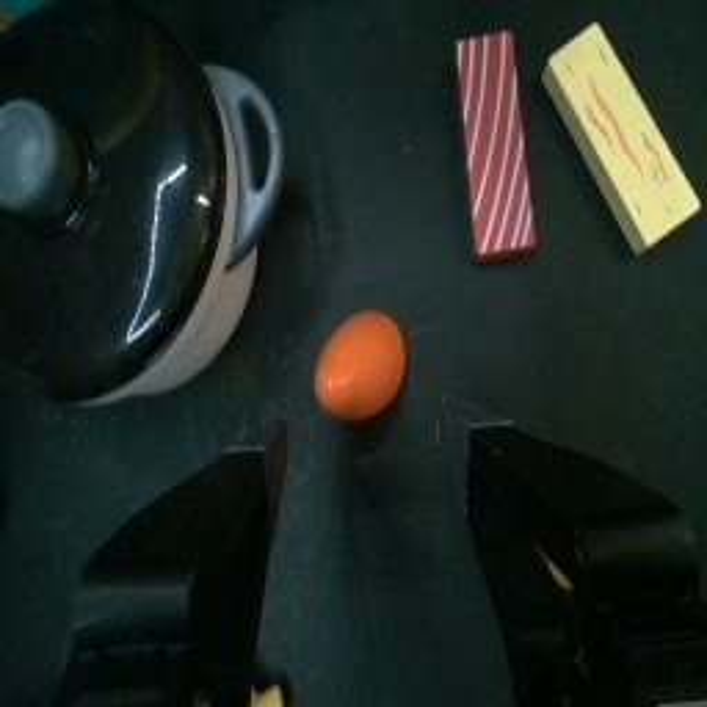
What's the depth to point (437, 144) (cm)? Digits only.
20.3
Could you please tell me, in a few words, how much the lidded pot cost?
Can't tell from the photo.
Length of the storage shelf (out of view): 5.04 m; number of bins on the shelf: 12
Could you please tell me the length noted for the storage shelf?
The storage shelf's length is given as 5.04 m.
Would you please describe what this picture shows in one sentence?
A black gripper is open over a dark surface holding an orange egg-shaped object, a lidded pot, a red block with pale stripes and a pale yellow block with orange marks.
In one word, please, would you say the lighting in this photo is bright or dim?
Dim
